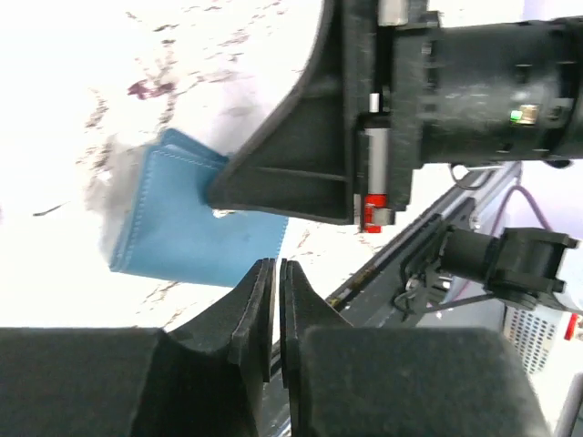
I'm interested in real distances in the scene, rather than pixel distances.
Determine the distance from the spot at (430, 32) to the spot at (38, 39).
156 millimetres
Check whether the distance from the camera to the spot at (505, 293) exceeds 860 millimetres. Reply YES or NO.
NO
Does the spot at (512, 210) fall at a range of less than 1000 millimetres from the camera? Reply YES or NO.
YES
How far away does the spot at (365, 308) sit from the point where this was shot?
388 millimetres
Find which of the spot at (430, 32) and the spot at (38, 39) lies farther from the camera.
The spot at (38, 39)
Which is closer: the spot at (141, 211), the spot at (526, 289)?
The spot at (141, 211)
